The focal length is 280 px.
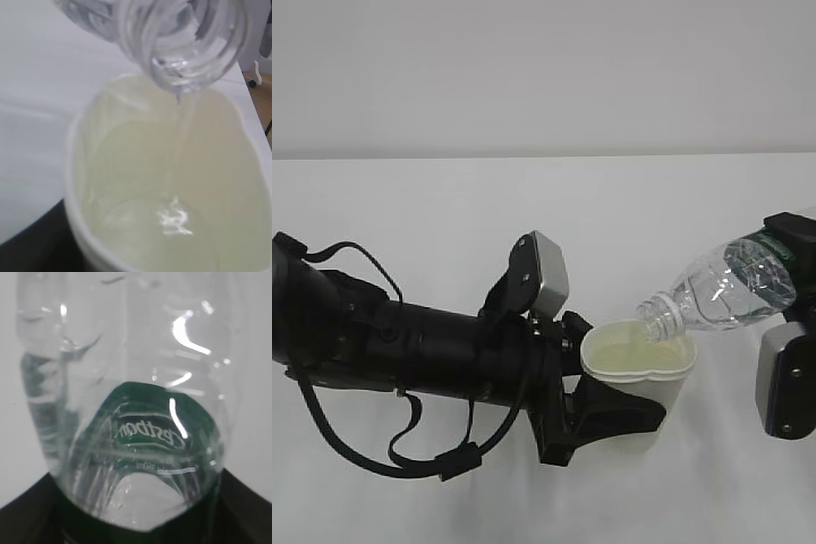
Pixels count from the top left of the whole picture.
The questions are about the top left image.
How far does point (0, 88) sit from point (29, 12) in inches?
8.34

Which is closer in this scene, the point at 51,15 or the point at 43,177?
the point at 43,177

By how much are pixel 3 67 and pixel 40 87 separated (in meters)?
0.05

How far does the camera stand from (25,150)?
236 mm

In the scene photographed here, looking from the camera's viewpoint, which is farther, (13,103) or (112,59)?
(112,59)

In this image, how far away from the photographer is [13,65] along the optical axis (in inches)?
12.76

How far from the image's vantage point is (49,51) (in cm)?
36.4

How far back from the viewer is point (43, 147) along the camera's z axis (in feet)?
0.79

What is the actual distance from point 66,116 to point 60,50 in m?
0.14

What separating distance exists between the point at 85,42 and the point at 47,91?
0.432 ft

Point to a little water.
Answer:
(173, 218)

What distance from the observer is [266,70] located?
2.04m

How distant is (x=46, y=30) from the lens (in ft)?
1.33

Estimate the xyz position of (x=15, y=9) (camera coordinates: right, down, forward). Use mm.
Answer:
(-186, -197, 439)

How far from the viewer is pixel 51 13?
17.76 inches

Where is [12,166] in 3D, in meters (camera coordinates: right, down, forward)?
(-0.095, 0.023, 0.222)

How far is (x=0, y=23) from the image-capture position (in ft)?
1.29

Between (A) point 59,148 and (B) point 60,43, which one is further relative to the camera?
(B) point 60,43
